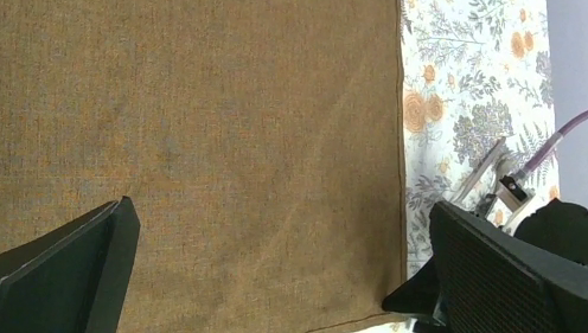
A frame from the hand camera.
### Estimate the distance that separates the surface at 68,300 and the surface at 401,49. A rough figure will do. Say it as you would aloud.
Forty-eight centimetres.

### Give me the depth of the surface at 68,300. A rough figure will do. Say it as you would aloud.
Ten centimetres.

### Is the surface at 103,58 nearer the camera than the surface at 401,49, or is it the reverse?
The surface at 103,58.

### How far is the surface at 103,58 away from the surface at 360,263? A rough figure will do. Say it as you would aloud.
Twenty-nine centimetres.

